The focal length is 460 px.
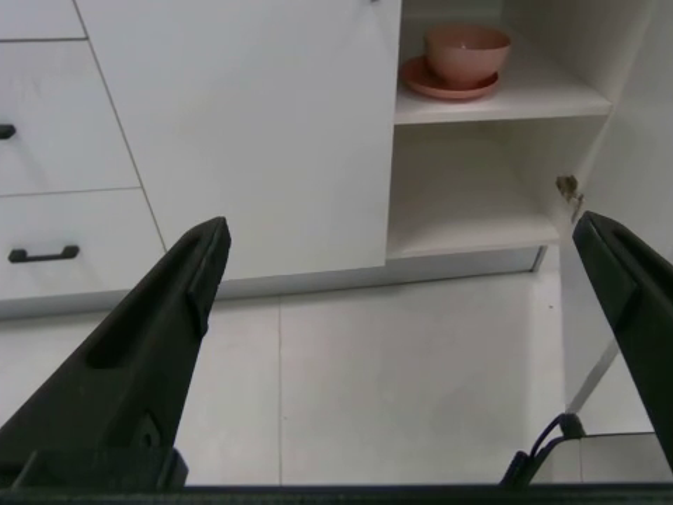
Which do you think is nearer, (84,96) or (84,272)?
(84,96)

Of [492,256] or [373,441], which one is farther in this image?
[492,256]

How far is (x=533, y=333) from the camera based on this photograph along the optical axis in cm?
86.4

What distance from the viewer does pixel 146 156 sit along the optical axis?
2.249 feet

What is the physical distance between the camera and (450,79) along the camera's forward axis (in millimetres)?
735

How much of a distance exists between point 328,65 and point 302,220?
258 mm

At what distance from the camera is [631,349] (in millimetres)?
99

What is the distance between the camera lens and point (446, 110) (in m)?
0.714

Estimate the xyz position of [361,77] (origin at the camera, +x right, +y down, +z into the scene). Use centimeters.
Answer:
(3.6, -24.4, 64.2)

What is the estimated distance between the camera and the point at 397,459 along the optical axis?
69.8cm

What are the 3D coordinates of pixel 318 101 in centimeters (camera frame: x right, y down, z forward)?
(-2.3, -21.4, 65.8)

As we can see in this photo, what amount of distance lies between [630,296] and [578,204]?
819mm

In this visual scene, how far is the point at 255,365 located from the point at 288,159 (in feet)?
1.223

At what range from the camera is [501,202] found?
3.145 feet

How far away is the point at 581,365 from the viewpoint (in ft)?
2.644

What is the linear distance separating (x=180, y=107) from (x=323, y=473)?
56.6 centimetres

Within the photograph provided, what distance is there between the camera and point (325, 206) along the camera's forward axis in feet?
2.522

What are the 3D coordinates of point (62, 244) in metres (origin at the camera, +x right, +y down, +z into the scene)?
(-0.438, -0.012, 0.770)

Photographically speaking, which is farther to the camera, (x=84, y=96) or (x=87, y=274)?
(x=87, y=274)

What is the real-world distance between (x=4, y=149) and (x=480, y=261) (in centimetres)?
82.8

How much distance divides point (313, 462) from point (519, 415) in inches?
13.64
